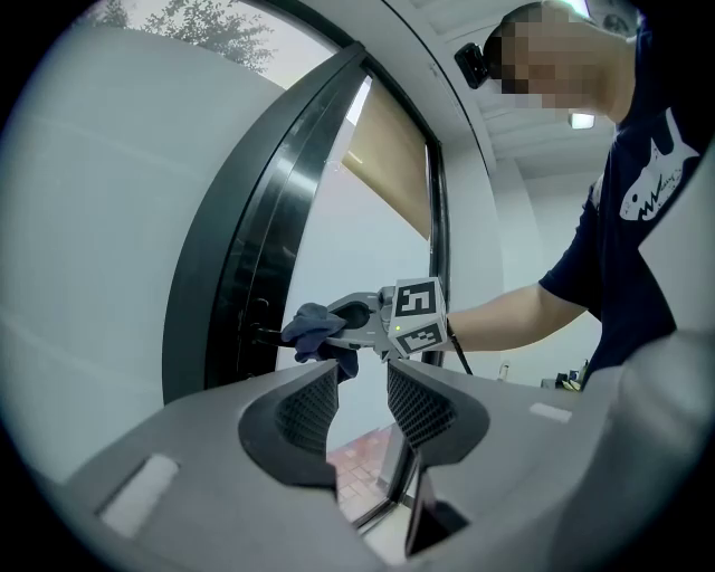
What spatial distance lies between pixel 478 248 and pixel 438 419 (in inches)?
38.86

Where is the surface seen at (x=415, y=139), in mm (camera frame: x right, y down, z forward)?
(330, -848, 776)

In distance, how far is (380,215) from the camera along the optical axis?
0.542 m

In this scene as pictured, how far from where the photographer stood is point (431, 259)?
834mm

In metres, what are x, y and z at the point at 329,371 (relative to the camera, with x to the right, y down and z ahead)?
(-0.019, 0.056, 0.099)

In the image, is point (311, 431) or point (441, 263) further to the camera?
point (441, 263)

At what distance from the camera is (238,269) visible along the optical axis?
0.225m

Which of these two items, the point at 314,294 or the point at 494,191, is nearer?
the point at 314,294

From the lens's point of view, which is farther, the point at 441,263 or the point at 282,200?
the point at 441,263

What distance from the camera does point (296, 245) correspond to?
1.087 feet

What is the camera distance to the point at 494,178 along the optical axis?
1.151 m

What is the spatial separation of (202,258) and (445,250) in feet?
3.182

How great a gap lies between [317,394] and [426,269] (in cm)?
76.8

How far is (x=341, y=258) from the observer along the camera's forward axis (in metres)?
0.429

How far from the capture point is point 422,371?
87 millimetres

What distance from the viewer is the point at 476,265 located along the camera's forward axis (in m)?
0.785

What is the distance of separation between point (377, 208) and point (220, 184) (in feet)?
1.465
